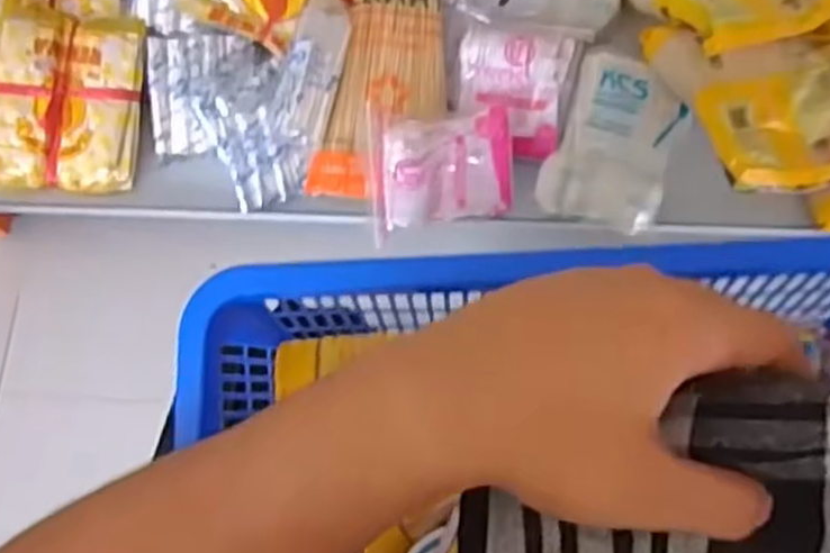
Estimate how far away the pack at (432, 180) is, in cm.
77.9
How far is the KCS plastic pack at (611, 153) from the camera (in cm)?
79.1
